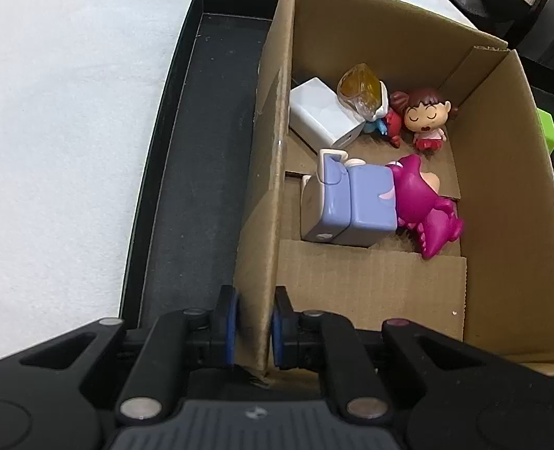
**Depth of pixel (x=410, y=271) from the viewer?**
21.7cm.

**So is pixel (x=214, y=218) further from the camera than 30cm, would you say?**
No.

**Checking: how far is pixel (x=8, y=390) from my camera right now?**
5.3cm.

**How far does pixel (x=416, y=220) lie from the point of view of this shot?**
21.5cm.

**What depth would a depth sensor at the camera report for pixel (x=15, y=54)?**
23.8cm.

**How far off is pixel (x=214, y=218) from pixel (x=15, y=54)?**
22.0cm.

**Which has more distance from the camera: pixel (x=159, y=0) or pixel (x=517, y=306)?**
Pixel (x=159, y=0).

